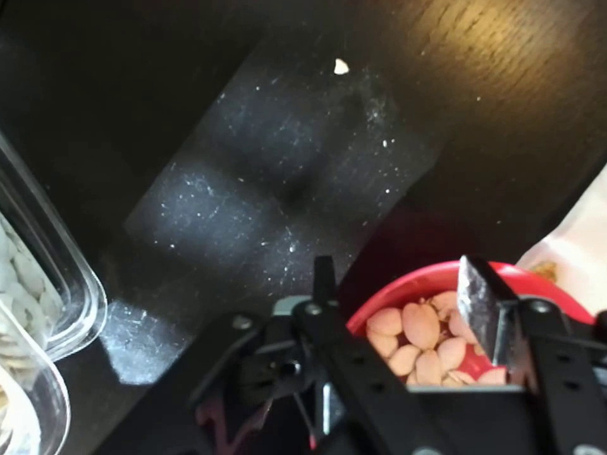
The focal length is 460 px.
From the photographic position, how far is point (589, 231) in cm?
20.4

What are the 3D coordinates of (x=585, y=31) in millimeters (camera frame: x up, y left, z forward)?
(76, -110, 178)

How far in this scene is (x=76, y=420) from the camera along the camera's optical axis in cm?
20.9

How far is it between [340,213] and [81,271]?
105mm

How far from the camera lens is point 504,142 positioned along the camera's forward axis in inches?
7.43

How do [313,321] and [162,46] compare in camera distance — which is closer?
[313,321]

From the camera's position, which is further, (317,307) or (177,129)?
(177,129)

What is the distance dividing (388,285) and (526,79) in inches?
3.90

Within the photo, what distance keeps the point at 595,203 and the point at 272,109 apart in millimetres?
146

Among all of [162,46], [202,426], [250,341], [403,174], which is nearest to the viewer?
[202,426]

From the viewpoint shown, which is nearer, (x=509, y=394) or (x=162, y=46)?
(x=509, y=394)

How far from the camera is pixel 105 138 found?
0.173m

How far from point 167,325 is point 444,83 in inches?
5.92

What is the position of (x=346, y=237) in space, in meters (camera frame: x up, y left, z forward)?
(-0.004, -0.018, 0.195)

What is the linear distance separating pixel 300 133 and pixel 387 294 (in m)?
0.076

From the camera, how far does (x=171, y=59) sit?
0.167m

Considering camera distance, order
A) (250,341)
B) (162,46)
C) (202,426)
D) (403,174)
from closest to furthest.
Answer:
(202,426), (250,341), (162,46), (403,174)

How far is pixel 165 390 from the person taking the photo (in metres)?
0.094

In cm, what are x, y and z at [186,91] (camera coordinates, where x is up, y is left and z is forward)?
(4.9, 4.3, 17.1)

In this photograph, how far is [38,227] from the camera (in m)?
0.179

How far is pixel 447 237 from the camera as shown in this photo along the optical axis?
7.84 inches

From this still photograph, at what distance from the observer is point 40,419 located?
12.3 cm

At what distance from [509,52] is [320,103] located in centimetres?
7.6
